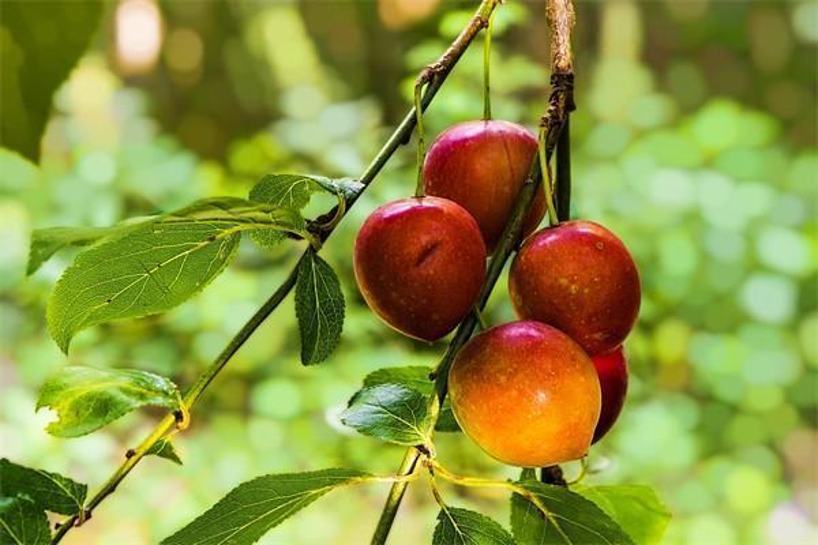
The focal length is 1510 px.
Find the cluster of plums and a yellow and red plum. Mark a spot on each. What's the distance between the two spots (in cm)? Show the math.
Cluster of plums: at (548, 292), depth ≈ 32.0 cm
Yellow and red plum: at (525, 394), depth ≈ 30.7 cm
Difference across the image ≈ 2.1 cm
Depth difference = 32.0 − 30.7 = 1.3 cm
Straight-line distance = √(difference across the image² + depth difference²) = √(2.1² + 1.3²) = 2.5 cm
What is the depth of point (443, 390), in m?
0.318
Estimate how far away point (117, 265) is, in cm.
29.4
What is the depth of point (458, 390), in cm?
30.9
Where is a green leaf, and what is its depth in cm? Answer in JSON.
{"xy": [156, 263], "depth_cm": 30.0}
